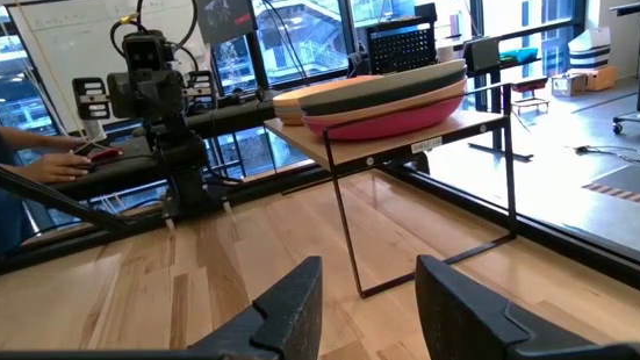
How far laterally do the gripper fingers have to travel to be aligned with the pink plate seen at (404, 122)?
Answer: Probably 5.7 centimetres to the right.
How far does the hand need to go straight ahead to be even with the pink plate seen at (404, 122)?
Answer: 28.5 centimetres in the pointing direction.
